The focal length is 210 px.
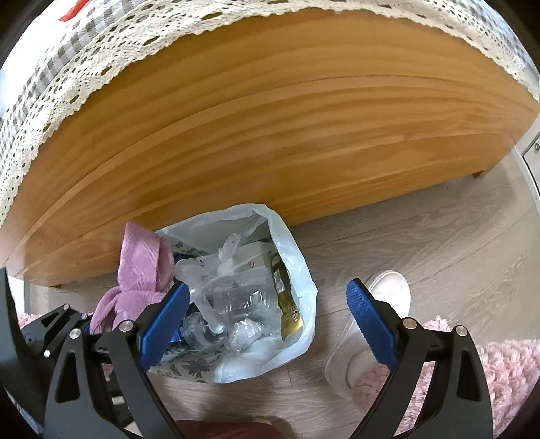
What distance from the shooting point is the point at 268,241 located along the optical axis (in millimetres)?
304

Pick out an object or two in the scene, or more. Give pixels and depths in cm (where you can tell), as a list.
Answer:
- pale slipper [393, 293]: 30.7 cm
- clear plastic bottle [233, 300]
- gold-labelled wrapper [287, 297]
- trash bag [297, 270]: 21.6 cm

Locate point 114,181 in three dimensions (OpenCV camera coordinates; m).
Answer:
(-0.141, -0.038, 0.149)

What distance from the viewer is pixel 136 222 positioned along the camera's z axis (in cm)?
22.3

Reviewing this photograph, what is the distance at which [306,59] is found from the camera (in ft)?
0.311

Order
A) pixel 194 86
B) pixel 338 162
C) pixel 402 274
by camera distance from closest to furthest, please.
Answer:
pixel 194 86, pixel 338 162, pixel 402 274

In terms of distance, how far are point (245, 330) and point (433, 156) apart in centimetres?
37.7

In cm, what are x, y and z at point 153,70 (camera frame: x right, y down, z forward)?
(-6.3, -8.4, 7.8)

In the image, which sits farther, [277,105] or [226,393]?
[226,393]

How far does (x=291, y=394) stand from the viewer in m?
0.322

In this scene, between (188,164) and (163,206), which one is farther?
(163,206)

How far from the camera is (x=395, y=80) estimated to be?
0.109 m

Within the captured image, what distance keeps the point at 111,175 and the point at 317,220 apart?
385 mm

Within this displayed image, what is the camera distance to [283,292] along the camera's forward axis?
0.895 feet

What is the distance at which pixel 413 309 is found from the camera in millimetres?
335

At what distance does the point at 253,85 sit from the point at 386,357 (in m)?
0.157

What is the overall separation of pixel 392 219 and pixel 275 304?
0.325m

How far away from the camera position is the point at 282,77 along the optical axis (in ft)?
0.349
